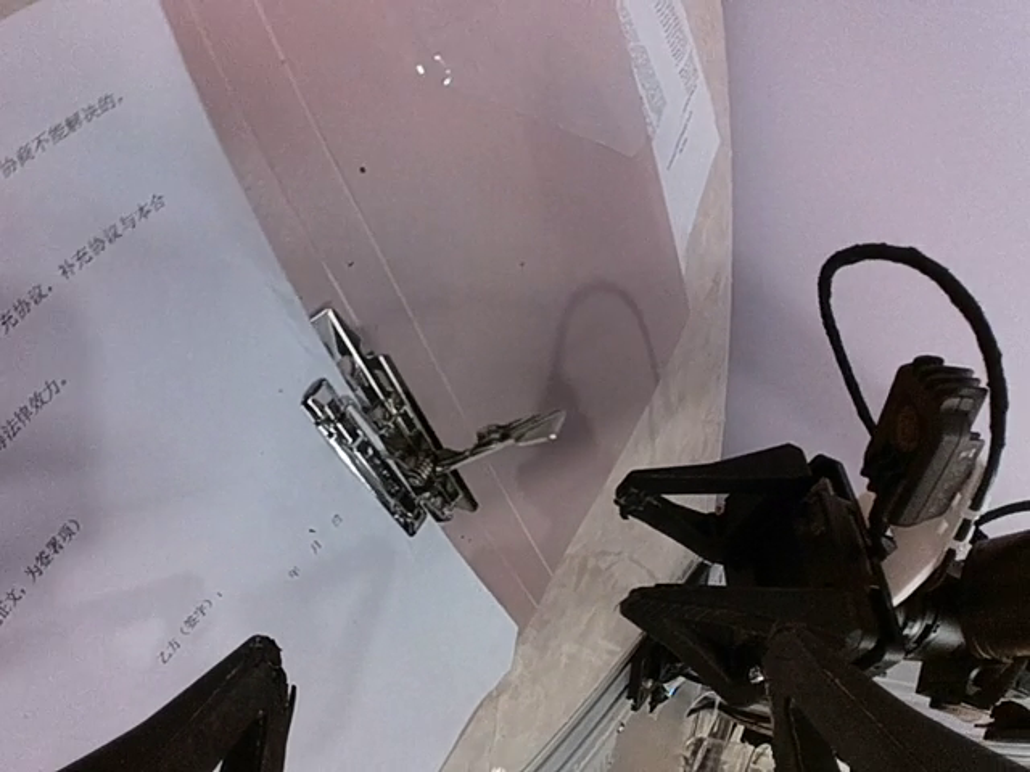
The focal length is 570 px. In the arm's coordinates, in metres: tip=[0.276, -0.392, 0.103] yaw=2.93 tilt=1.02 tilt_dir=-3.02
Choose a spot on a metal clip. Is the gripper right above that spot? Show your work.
Metal clip: at (377, 430)
Spot straight below the gripper: (254, 546)
Offset right in the picture: about 0.047 m
Offset up in the picture: about 0.024 m
Picture right, in the arm's axes = (cos(yaw), sin(yaw)) = (cos(2.93), sin(2.93)) = (-0.978, 0.210)
Picture up, in the arm's axes = (-sin(yaw), cos(yaw)) = (-0.210, -0.978)
Move = offset right * picture right + offset up * picture up = 0.047 * (-0.978, 0.210) + 0.024 * (-0.210, -0.978) = (-0.051, -0.014) m
Target = tip + move = (0.276, -0.392) + (-0.051, -0.014) = (0.225, -0.406) m
Distance to move = sqrt((-0.051)^2 + (-0.014)^2) = 0.053 m
Lined up (within 0.02 m)? 0.053 >= 0.02, so no
